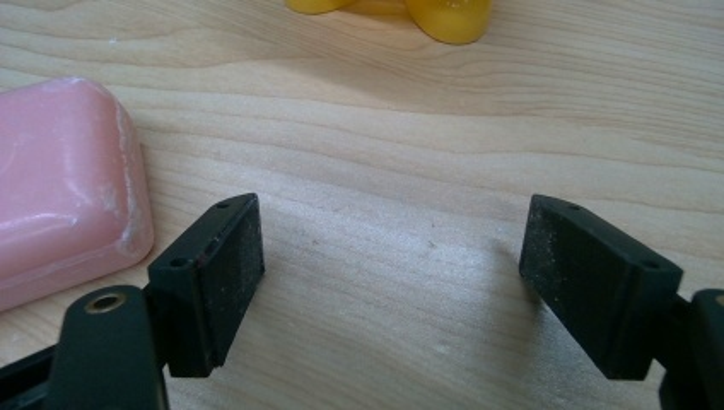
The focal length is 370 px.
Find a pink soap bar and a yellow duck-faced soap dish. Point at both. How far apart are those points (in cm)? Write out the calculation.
Pink soap bar: pixel (75, 228), depth ≈ 8.4 cm
Yellow duck-faced soap dish: pixel (451, 19), depth ≈ 14.1 cm
Difference in the image plane ≈ 12.5 cm
Depth difference = 14.1 - 8.4 = 5.7 cm
Total distance = √(difference in the image plane² + depth difference²) = √(12.5² + 5.7²) = 13.7 cm
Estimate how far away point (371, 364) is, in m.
0.093
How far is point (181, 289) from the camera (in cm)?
6.0
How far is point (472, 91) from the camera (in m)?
0.135
